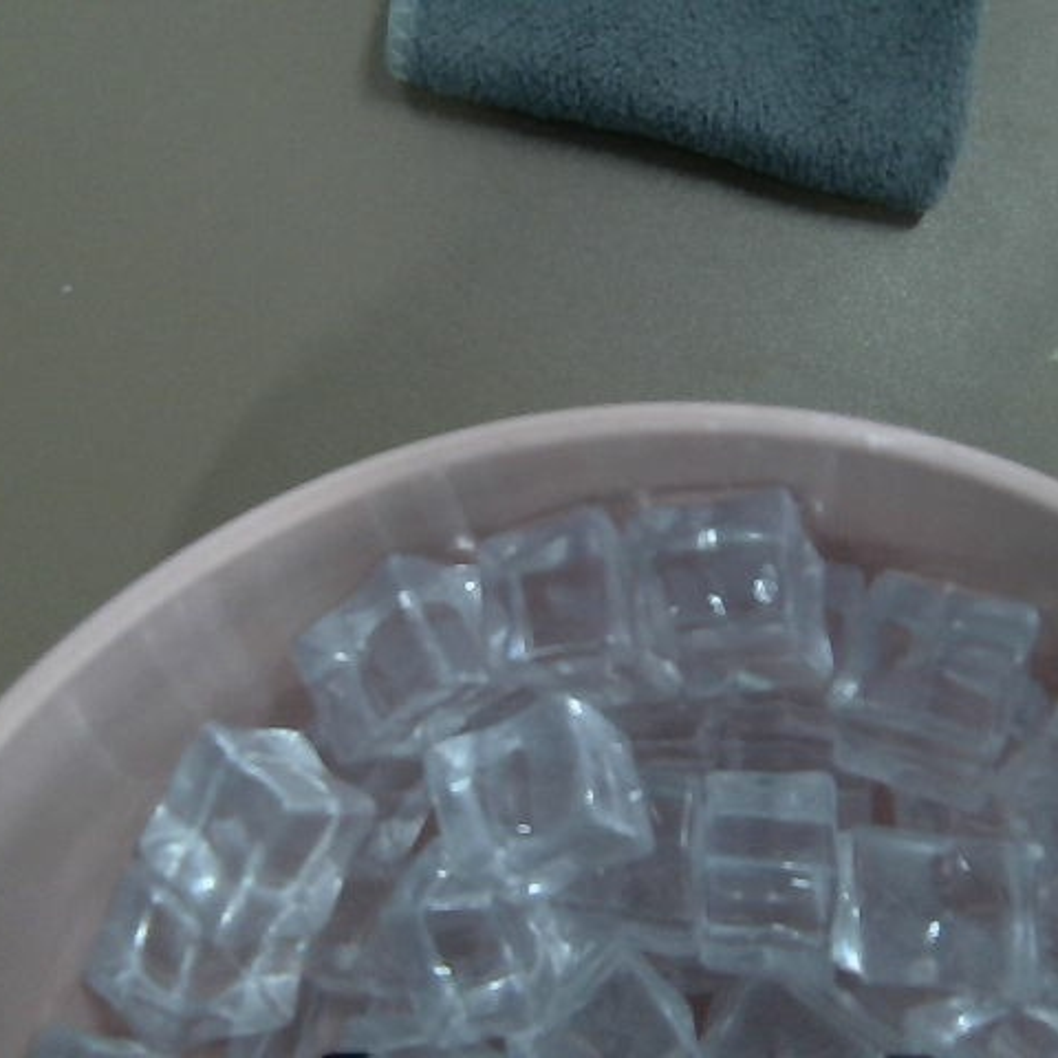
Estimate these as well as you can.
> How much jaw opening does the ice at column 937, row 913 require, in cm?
approx. 2.6 cm
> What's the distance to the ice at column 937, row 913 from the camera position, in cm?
approx. 14.1 cm
